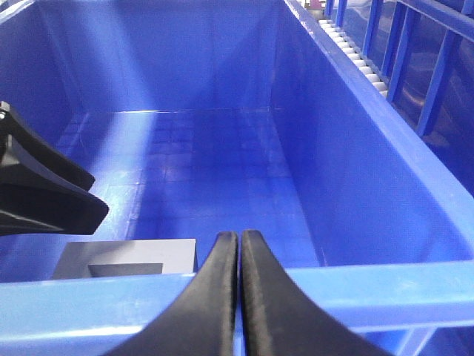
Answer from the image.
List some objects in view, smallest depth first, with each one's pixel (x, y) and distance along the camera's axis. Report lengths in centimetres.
1. gray box: [78, 259]; 24.8 cm
2. blue plastic bin: [198, 119]; 55.5 cm

